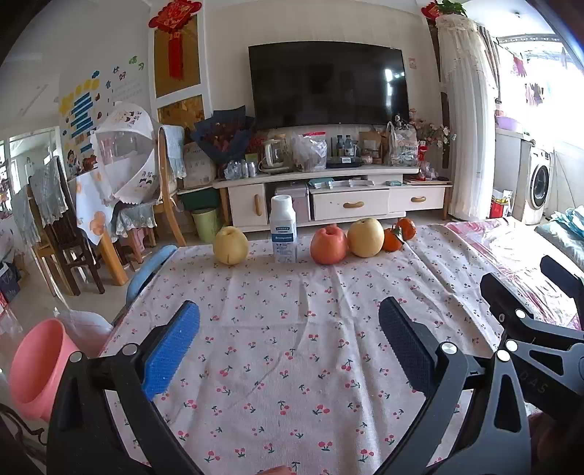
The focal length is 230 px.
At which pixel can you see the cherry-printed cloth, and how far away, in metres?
(292,329), 0.302 metres

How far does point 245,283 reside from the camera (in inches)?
16.29

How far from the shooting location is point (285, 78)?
1.305 metres

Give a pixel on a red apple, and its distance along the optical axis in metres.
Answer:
(327, 243), 0.415 metres

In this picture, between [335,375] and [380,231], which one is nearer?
[335,375]

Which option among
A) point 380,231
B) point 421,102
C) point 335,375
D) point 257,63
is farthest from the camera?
point 421,102

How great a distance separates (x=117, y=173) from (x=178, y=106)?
74.4 centimetres

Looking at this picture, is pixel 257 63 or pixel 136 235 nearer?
pixel 257 63

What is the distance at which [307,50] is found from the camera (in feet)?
3.954

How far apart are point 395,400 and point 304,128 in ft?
5.408

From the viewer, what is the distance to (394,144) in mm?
1321

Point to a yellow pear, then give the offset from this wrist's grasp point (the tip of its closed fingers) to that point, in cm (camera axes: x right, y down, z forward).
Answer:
(229, 244), offset (-12.0, -2.2, 31.5)

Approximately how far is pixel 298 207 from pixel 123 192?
3.632ft

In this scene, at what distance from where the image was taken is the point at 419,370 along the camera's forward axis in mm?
61

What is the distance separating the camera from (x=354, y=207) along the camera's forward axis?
146.8 cm

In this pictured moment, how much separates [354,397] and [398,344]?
171 millimetres

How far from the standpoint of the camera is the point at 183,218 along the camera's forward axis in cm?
162.9

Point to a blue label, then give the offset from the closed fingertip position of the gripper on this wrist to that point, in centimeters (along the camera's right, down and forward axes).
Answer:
[283,229], offset (-1.1, -5.3, 29.7)

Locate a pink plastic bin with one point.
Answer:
[37,365]

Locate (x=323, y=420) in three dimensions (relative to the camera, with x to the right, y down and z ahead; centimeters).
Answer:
(3.6, 18.8, 17.4)

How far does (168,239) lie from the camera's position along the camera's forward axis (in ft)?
5.630

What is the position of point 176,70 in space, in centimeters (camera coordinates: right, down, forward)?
(-88.7, -133.1, 123.5)
